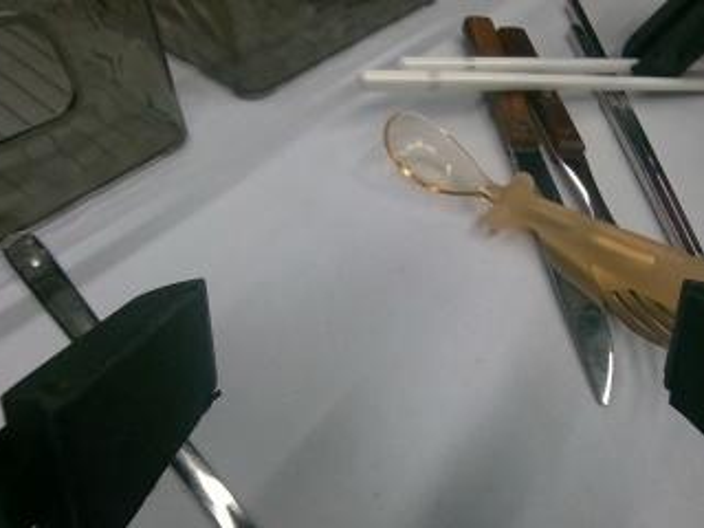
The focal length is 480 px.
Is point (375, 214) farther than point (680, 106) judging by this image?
No

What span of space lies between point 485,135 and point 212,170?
115mm

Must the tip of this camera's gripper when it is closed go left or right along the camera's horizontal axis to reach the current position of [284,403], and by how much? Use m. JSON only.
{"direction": "left", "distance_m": 0.038}

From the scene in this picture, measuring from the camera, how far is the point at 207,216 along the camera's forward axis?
174 mm

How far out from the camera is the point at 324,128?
0.673 ft

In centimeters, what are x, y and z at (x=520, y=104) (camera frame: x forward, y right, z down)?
(20.2, 7.4, -7.0)

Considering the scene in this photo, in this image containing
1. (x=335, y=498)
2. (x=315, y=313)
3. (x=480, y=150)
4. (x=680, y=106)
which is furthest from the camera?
(x=680, y=106)

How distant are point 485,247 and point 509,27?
5.72 inches

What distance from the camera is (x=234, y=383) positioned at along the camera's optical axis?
137mm

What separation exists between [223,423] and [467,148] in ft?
0.469

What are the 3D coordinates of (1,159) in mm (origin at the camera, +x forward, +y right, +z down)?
(149, -102, -31)

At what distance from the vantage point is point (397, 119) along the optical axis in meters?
0.209

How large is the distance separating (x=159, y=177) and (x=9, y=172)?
0.149ft

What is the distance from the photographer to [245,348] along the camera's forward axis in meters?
0.144

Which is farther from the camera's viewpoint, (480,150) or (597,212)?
(480,150)

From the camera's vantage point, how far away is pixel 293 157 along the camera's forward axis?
7.63 inches

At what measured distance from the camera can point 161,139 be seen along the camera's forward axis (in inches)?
7.37

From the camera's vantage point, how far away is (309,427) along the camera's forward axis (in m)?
0.130

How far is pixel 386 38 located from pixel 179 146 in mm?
126

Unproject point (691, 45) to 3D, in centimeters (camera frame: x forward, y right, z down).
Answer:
(21.0, 16.0, -10.4)

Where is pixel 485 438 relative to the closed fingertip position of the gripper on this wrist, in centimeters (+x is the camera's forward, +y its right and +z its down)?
(1.6, 1.6, 4.1)

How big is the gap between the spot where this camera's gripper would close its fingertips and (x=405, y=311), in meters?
0.041

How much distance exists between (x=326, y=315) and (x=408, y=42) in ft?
0.559

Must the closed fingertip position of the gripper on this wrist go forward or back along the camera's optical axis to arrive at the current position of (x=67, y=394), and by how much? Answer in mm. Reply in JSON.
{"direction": "back", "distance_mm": 53}

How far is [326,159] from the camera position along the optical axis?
0.636 feet

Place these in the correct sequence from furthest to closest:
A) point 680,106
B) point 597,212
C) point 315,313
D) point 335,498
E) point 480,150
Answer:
1. point 680,106
2. point 480,150
3. point 597,212
4. point 315,313
5. point 335,498

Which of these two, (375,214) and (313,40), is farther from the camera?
(313,40)
